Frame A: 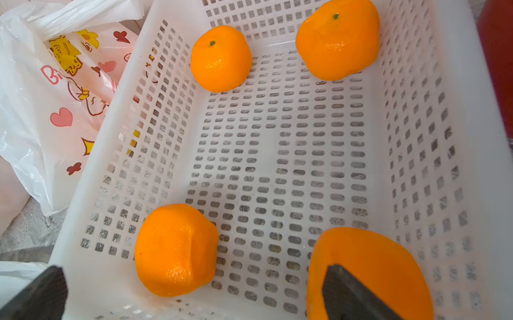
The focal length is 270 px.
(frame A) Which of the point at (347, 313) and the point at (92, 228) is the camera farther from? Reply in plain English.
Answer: The point at (92, 228) is further away.
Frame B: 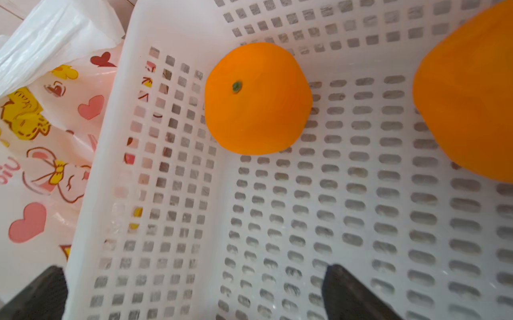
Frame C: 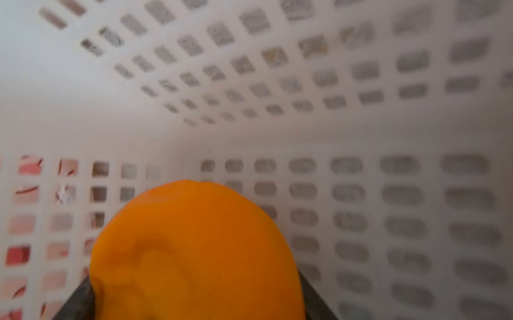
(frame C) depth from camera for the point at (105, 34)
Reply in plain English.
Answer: About 7.4 centimeters.
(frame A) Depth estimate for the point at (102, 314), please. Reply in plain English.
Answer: Roughly 18.6 centimeters from the viewpoint.
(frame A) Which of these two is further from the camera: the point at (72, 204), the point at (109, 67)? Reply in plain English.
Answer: The point at (109, 67) is further away.
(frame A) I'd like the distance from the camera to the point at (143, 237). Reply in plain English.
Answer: Roughly 22.8 centimeters.
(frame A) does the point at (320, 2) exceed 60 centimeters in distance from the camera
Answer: no
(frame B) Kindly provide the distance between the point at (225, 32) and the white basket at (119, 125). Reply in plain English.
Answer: ~10.0 centimeters
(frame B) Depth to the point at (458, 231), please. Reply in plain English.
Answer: Somewhere near 16.5 centimeters.
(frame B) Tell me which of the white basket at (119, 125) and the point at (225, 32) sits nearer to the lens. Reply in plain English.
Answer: The white basket at (119, 125), I think.
